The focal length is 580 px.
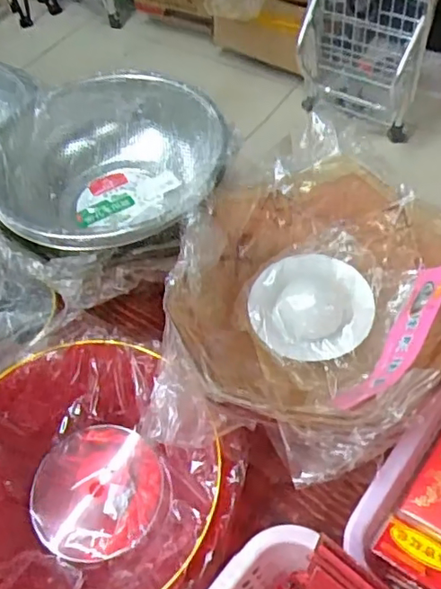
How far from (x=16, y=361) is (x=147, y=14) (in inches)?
62.53

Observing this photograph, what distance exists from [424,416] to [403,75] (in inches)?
43.70

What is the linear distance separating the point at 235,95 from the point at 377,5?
1.933 feet

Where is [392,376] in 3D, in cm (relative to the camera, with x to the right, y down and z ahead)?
(14.3, 6.8, 48.0)

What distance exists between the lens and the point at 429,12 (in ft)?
4.071

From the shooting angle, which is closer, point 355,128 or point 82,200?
point 82,200

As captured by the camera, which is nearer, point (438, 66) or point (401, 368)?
point (401, 368)

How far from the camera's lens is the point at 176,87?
0.667m

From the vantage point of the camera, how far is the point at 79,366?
54.4cm

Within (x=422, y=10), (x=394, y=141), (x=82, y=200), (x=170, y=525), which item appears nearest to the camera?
(x=170, y=525)

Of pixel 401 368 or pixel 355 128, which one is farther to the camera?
pixel 355 128

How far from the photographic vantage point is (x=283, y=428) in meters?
0.428

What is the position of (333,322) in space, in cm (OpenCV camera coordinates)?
(10.6, 2.6, 53.7)

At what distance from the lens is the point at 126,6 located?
71.18 inches

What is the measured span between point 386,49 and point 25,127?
1.078 meters

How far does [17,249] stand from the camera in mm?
559

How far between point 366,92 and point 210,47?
604 millimetres

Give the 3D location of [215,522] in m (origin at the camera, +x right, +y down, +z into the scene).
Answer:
(-0.004, 0.178, 0.454)

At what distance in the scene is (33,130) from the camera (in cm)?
65.0

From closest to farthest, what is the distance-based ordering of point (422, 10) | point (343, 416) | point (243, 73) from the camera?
point (343, 416) → point (422, 10) → point (243, 73)

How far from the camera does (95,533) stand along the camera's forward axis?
0.505m

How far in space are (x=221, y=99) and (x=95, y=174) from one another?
121.4 cm

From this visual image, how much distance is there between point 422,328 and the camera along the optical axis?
0.486 m
